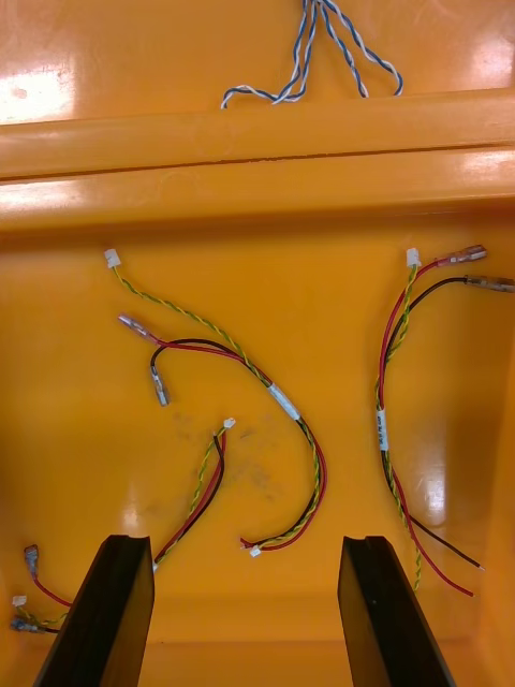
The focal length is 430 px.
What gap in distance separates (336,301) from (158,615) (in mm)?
230

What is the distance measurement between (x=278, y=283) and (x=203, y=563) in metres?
0.176

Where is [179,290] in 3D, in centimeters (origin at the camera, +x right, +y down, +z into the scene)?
(-3.4, -2.6, 20.7)

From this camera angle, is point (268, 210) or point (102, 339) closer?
point (268, 210)

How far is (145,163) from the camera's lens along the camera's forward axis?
0.432 ft

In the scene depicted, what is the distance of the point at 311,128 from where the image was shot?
5.01 inches

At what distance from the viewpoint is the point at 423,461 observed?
0.766 feet

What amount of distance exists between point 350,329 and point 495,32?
13.7 centimetres

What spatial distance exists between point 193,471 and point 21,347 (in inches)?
4.45

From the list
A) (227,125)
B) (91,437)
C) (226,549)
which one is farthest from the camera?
(226,549)

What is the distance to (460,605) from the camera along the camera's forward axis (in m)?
0.264

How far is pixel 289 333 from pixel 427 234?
0.080 m

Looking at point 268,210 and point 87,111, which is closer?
point 268,210

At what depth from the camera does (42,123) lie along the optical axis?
132 millimetres

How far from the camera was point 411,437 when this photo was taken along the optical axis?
9.02 inches

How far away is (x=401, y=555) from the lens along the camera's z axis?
25.4 cm

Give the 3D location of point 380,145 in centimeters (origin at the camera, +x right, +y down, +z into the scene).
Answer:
(4.0, -6.0, 12.8)

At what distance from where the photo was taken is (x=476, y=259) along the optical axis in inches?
7.71

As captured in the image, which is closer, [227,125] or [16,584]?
[227,125]

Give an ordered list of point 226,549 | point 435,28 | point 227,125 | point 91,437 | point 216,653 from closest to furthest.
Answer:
point 227,125 → point 435,28 → point 91,437 → point 226,549 → point 216,653

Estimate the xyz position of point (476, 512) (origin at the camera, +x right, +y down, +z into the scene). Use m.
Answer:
(0.132, 0.098, 0.243)

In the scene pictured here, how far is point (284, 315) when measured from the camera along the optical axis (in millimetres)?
210

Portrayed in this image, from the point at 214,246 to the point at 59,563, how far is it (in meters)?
0.216
